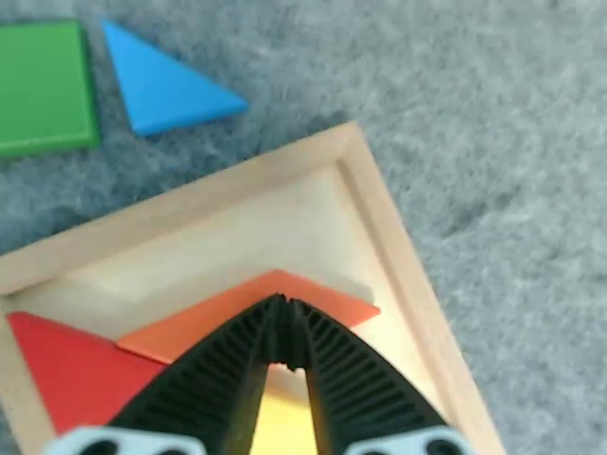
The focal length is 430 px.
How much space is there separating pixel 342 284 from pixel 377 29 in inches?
3.49

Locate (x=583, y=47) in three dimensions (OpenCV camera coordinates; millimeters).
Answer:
(104, -70, 165)

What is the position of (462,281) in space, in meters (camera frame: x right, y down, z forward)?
(0.050, 0.018, 0.146)

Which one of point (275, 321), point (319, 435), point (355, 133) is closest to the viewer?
point (319, 435)

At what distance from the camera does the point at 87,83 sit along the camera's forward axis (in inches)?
4.82

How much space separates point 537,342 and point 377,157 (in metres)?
0.09

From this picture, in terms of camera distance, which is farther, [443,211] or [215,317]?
[443,211]

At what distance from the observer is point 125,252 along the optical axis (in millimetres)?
126

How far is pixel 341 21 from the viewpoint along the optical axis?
0.481ft

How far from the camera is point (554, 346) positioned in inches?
5.92

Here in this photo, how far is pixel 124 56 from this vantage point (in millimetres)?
123

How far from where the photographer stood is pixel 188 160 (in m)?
0.13

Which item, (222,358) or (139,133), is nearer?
(222,358)

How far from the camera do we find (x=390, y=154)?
145mm

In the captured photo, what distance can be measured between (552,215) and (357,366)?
10.2 cm

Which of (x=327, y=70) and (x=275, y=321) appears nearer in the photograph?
(x=275, y=321)

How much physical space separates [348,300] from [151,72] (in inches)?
3.55

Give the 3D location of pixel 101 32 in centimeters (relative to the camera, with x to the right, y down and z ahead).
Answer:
(-6.5, -6.0, 13.1)

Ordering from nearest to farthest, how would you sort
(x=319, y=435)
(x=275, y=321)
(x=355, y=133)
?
(x=319, y=435), (x=275, y=321), (x=355, y=133)

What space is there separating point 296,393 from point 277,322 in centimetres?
2.6

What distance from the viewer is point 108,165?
12.8cm

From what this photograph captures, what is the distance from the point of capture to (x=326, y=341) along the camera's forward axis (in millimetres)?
105
